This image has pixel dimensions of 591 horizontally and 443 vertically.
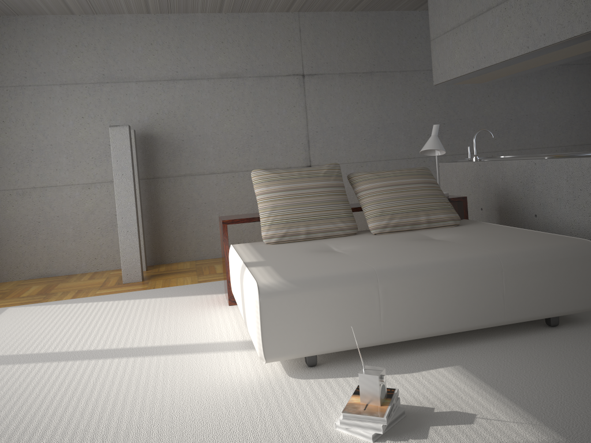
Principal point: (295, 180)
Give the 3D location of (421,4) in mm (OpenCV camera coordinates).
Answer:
(1685, -2369, 6849)

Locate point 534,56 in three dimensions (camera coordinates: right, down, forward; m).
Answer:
(2.22, -1.15, 4.74)

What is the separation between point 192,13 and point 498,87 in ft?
14.6

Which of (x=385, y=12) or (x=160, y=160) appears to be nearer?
(x=160, y=160)

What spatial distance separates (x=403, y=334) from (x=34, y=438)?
1888 mm

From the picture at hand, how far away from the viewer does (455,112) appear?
7.29 meters

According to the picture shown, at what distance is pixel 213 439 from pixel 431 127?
5848mm

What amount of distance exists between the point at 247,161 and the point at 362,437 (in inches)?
191

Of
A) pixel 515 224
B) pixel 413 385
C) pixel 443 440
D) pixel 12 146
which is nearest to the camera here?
pixel 443 440

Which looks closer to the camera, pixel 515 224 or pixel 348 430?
pixel 348 430

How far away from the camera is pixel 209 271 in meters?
5.73

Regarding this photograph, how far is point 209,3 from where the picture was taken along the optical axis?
613 cm

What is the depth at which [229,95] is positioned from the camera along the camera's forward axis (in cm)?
660

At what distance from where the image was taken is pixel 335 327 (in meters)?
2.77

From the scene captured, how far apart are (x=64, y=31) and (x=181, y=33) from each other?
4.53 ft

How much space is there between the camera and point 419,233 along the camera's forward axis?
3.99 meters

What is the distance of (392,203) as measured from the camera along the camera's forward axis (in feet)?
13.7

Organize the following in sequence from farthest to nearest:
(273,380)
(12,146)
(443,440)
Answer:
(12,146) > (273,380) > (443,440)

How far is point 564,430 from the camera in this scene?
2.02 m

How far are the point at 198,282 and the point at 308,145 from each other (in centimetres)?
250

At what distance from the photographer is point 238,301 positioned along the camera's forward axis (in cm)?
362

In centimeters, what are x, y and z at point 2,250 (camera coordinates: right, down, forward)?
(-348, 82, 605)
